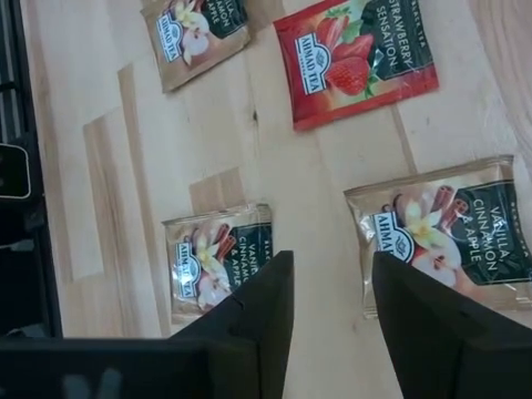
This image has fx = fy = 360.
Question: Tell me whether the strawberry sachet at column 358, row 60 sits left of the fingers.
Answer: nope

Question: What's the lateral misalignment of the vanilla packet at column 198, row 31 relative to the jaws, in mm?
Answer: left 75mm

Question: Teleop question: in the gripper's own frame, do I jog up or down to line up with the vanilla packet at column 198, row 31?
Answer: up

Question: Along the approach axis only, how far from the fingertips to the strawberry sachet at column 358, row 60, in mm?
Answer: 101mm

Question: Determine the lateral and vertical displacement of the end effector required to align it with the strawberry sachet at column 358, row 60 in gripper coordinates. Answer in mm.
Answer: right 19mm, up 59mm

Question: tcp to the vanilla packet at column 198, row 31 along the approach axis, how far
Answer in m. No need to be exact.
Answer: 0.15m

